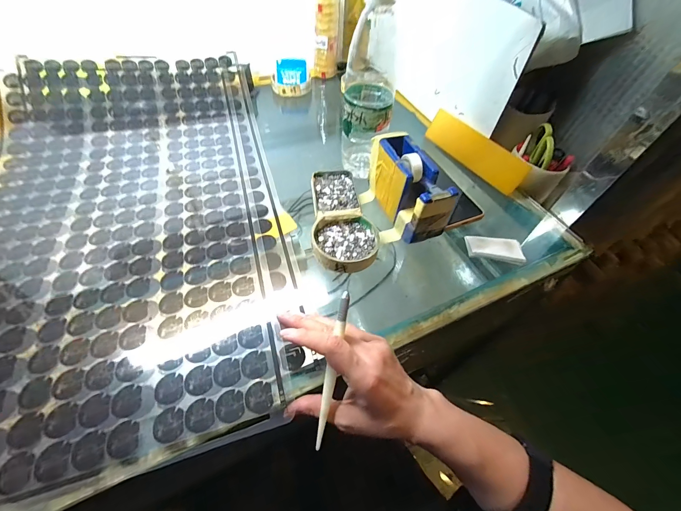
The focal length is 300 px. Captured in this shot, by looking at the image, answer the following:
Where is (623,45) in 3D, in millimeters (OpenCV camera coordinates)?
(362, -268, 383)

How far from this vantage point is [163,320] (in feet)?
1.000

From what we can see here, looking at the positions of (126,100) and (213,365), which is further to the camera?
(126,100)

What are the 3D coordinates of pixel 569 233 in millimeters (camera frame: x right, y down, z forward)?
(317, -30, 414)

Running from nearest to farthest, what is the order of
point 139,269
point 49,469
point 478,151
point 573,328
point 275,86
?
point 49,469 < point 139,269 < point 478,151 < point 275,86 < point 573,328

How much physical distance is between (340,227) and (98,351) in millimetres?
281

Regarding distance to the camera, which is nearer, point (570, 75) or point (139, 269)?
point (139, 269)

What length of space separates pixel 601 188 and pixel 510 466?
347mm

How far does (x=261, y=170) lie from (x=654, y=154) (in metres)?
0.527

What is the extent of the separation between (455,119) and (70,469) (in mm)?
619

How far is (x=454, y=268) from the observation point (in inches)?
23.32

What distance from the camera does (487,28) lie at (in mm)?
430

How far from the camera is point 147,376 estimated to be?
10.68 inches

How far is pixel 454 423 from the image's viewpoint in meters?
0.267

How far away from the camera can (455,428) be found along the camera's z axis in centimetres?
26.4

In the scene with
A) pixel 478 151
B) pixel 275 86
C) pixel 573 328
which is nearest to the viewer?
pixel 478 151

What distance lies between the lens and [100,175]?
17.26 inches

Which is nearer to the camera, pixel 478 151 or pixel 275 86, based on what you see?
pixel 478 151

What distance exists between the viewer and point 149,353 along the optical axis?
11.16 inches

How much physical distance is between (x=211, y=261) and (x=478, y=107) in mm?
461

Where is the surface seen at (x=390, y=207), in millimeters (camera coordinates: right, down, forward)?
(66, -64, 397)

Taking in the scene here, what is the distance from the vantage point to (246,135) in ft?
1.711

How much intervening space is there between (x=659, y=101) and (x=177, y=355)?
0.547 metres
